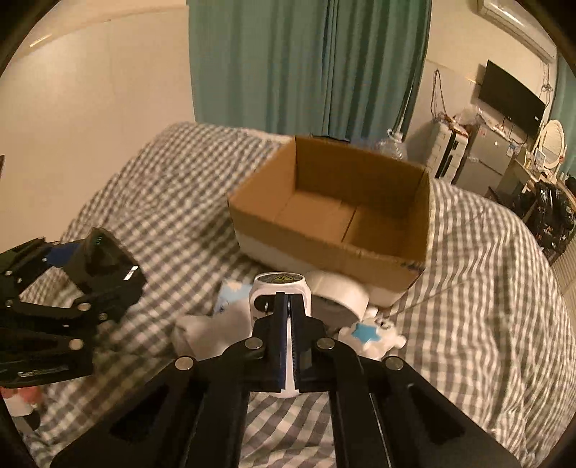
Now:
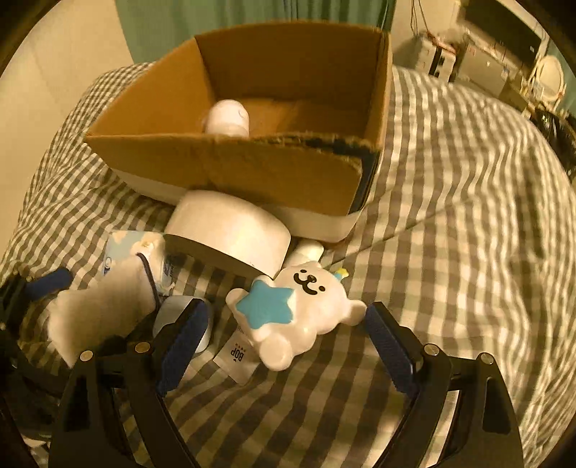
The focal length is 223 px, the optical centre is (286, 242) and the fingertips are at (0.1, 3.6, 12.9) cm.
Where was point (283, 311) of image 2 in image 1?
[375, 336]
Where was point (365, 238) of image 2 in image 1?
[400, 305]
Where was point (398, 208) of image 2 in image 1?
[420, 288]
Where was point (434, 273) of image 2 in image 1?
[439, 323]
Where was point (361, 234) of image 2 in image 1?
[398, 303]
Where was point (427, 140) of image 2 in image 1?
[440, 242]
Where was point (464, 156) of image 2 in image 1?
[462, 254]
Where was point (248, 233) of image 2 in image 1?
[356, 298]
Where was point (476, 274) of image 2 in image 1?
[463, 324]
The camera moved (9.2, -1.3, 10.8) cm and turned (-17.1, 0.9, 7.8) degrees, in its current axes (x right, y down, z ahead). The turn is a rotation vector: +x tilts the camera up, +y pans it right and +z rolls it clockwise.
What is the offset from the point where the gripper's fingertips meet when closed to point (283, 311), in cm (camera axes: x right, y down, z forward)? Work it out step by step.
Match in image 1: (375, 336)
Lens distortion: too large to triangulate
Depth by eye ≈ 10.1 cm
Right of the camera = (x − centre x) × depth ÷ focal length = (283 − 286) × 10.1 ÷ 223 = -0.1 cm
Down from the camera = (y − centre y) × depth ÷ focal length = (311 − 242) × 10.1 ÷ 223 = 3.1 cm
Offset = (right, down, depth) − fingertips = (-0.1, 3.1, 10.1) − (0.1, 3.6, 12.9) = (-0.2, -0.5, -2.8) cm
Is that point where the fingertips would close? maybe
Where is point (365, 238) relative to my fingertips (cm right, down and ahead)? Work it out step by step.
Match in image 1: (400, 305)
Lens distortion: too large to triangulate
Depth by eye ≈ 16.7 cm
Right of the camera ≈ 6.1 cm
Down from the camera ≈ -0.3 cm
Offset = (right, down, depth) − fingertips = (6.1, -0.3, 16.7) − (0.1, 3.6, 12.9) = (6.0, -3.9, 3.8) cm
Is that point where the fingertips would close? no
